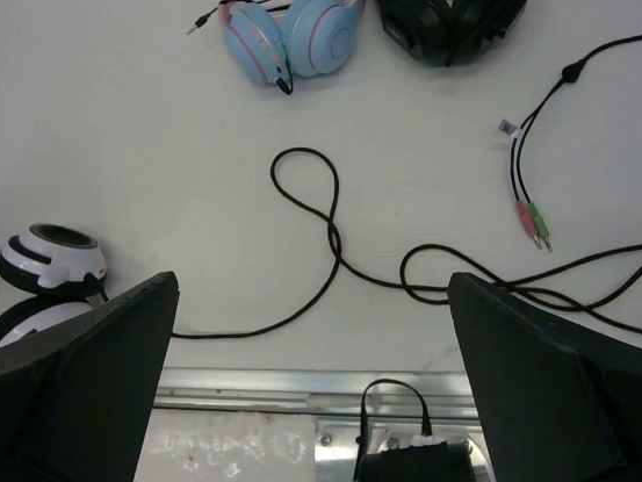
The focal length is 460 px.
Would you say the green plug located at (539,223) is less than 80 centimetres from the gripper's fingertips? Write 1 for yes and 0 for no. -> 1
